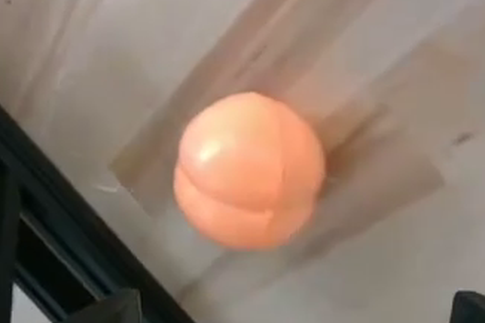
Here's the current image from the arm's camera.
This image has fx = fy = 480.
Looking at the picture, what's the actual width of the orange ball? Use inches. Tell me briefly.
Roughly 2.1 in.
